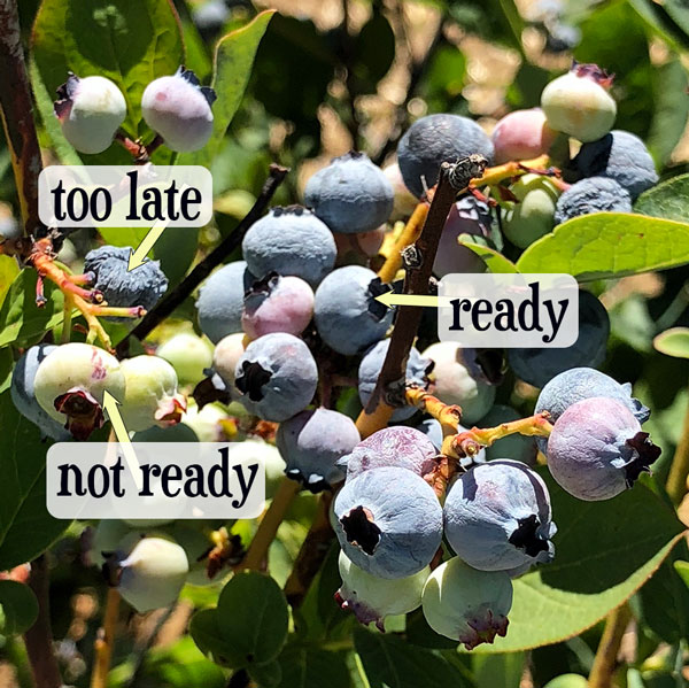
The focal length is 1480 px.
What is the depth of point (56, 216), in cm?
23.9
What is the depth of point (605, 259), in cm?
22.6
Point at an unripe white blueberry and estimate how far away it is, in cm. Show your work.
Location: (78, 386)
Edge pixels: (66, 426), (91, 345)
Span in the image = sqrt((91 - 66)**2 + (426 - 345)**2) = 85 px
Real span ~ 1.2 cm
Distance = focal length * real span / span in the image = 1480 * 1.2 / 85 = 20.9 cm
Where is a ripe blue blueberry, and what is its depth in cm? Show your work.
Location: (598, 449)
Edge pixels: (548, 464), (648, 434)
Span in the image = sqrt((648 - 548)**2 + (464 - 434)**2) = 104 px
Real span ~ 1.4 cm
Distance = focal length * real span / span in the image = 1480 * 1.4 / 104 = 19.9 cm
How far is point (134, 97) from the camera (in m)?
0.264
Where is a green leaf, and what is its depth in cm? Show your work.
Location: (588, 565)
Edge pixels: (492, 652), (659, 499)
Span in the image = sqrt((659 - 492)**2 + (652 - 499)**2) = 226 px
Real span ~ 3.7 cm
Distance = focal length * real span / span in the image = 1480 * 3.7 / 226 = 24.2 cm
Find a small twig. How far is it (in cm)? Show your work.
Location: (204, 263)
Edge pixels: (120, 355), (287, 169)
Span in the image = sqrt((287 - 120)**2 + (355 - 169)**2) = 250 px
Real span ~ 4.4 cm
Distance = focal length * real span / span in the image = 1480 * 4.4 / 250 = 26.0 cm
